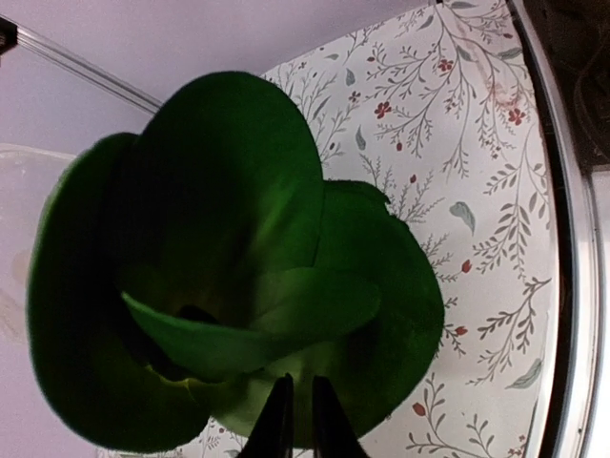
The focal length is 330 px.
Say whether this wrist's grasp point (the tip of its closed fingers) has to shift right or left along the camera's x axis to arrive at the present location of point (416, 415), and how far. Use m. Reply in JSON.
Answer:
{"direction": "right", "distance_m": 0.077}

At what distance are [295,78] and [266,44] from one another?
148mm

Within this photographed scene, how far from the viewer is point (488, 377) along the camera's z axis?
0.17 metres

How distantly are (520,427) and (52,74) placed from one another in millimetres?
888

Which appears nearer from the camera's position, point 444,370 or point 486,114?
point 444,370

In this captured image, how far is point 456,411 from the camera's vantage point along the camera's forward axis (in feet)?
0.56

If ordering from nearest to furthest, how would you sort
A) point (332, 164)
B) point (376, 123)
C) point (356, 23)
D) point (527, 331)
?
1. point (527, 331)
2. point (376, 123)
3. point (332, 164)
4. point (356, 23)

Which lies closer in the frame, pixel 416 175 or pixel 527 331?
pixel 527 331

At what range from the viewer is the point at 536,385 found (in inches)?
5.69

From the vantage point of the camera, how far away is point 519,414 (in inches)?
5.67

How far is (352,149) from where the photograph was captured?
1.001 feet

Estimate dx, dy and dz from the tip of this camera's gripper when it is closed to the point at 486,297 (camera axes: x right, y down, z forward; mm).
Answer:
(120, -5, 92)

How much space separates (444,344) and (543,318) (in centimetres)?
6.9

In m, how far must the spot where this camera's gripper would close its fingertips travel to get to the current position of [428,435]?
0.15

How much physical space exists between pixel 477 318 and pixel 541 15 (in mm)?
275

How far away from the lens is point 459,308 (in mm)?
195

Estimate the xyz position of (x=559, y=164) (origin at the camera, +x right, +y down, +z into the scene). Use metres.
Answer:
(0.180, -0.042, 0.177)

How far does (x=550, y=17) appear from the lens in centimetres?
19.1

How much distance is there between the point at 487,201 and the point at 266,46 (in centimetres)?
45.6

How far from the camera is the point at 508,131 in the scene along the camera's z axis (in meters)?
0.21

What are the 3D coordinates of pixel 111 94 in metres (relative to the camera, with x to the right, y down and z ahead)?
(-0.438, -0.299, 0.621)

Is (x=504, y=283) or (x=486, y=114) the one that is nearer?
(x=504, y=283)

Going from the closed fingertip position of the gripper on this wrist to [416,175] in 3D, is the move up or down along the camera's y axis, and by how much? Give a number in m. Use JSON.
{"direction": "up", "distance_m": 0.092}

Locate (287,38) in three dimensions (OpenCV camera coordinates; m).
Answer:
(-0.025, -0.305, 0.474)

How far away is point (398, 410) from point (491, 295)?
0.332 feet

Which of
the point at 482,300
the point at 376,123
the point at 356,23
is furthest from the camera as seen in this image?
the point at 356,23

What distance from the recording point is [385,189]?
26.6 cm
